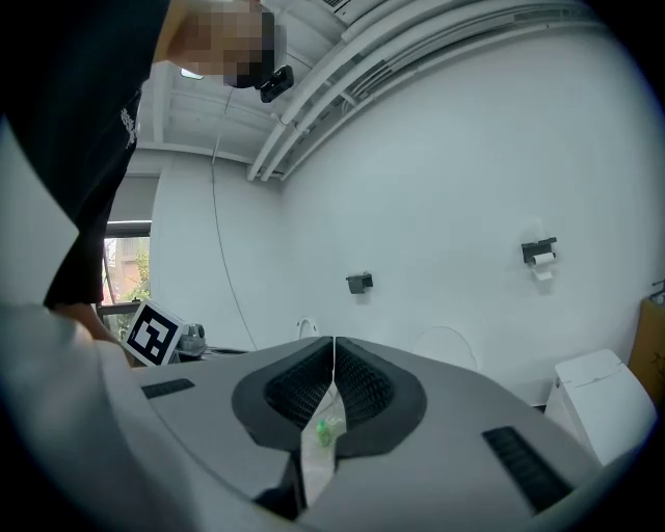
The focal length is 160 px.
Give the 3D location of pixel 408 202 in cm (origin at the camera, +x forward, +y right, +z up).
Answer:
(91.8, 48.5, 38.7)

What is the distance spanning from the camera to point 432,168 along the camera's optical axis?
78.1 centimetres

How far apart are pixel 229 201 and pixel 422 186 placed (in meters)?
1.959

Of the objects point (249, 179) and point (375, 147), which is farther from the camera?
point (249, 179)

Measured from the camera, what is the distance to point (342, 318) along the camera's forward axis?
4.555 feet

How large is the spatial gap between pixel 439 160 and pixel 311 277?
4.949ft

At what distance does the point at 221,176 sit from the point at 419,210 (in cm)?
216.2

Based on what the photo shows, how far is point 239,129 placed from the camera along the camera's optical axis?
1.300 m

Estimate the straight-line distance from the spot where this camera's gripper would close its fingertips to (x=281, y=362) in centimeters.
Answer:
4.0

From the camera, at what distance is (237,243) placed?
63.53 inches

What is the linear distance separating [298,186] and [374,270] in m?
1.398

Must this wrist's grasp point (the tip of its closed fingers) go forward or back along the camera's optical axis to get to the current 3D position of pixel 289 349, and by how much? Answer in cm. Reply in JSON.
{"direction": "back", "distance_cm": 2.1}

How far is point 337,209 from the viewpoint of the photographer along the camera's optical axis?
136.5cm

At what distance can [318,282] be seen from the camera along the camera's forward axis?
5.271ft

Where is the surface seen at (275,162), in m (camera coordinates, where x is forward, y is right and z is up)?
(1.598, -0.668, 1.164)

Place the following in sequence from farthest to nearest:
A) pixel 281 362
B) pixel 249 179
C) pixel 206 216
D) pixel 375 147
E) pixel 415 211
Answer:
1. pixel 249 179
2. pixel 206 216
3. pixel 375 147
4. pixel 415 211
5. pixel 281 362

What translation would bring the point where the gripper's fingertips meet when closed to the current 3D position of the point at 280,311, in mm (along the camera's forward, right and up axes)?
(1701, -637, -538)

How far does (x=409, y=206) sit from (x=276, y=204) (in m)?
1.761

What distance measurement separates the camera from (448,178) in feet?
2.383

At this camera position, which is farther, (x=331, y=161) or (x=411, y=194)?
(x=331, y=161)

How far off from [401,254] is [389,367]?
1.013 metres

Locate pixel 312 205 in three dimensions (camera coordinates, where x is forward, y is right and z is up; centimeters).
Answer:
(162.2, -22.5, 61.3)

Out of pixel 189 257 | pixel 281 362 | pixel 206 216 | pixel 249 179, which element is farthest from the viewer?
pixel 249 179

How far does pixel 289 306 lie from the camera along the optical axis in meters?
1.899

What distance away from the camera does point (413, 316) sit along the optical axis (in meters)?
0.938

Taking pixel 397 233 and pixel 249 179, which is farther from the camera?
pixel 249 179

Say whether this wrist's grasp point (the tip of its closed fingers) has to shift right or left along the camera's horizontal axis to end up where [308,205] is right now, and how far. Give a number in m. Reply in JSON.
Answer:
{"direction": "left", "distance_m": 0.272}
